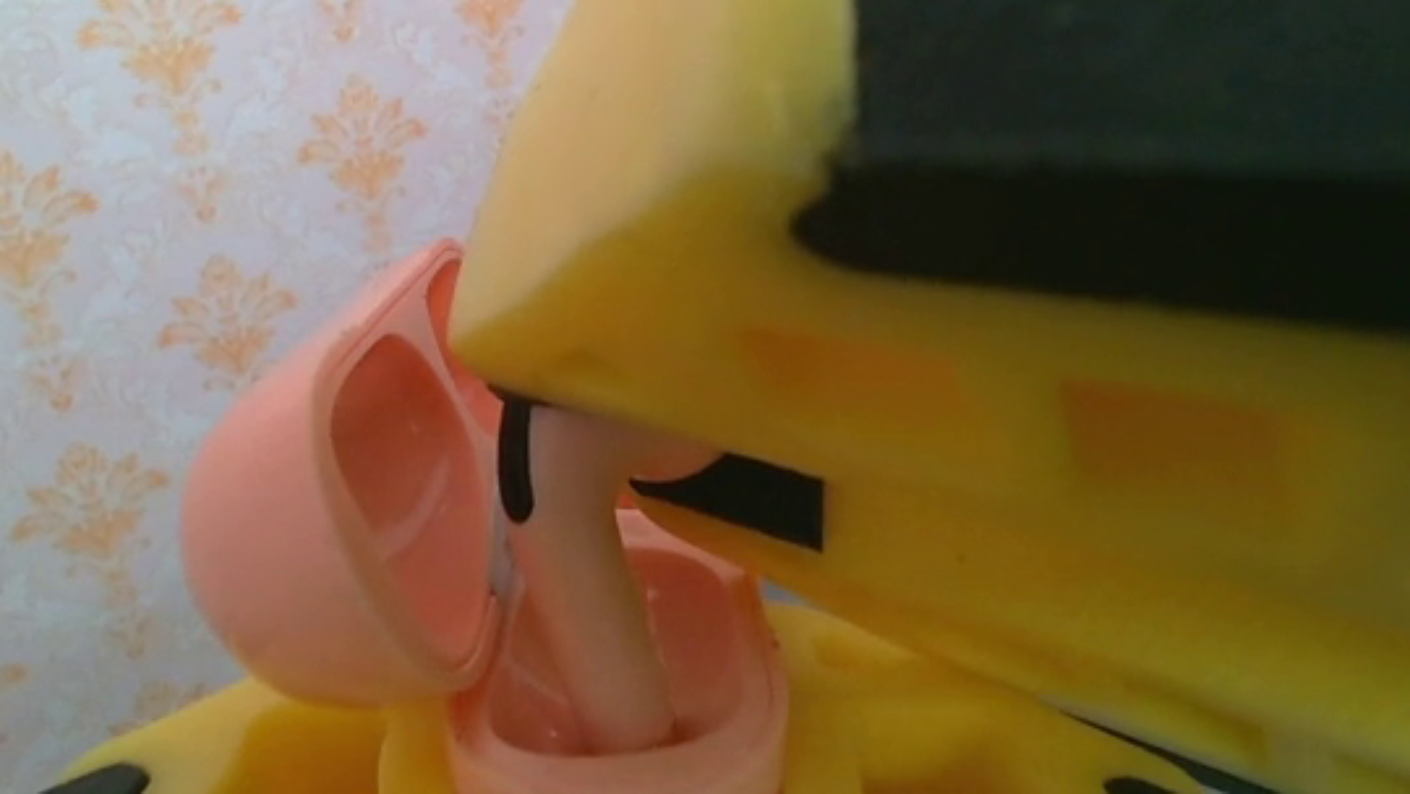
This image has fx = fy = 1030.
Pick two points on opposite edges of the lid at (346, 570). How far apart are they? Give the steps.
Physical size: about 2.3 cm
Endpoints: (330, 325), (356, 703)
Size in pixels = sqrt((356 - 330)^2 + (703 - 325)^2) = 379 px
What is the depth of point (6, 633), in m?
0.42
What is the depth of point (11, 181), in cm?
37.4
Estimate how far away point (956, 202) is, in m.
0.03
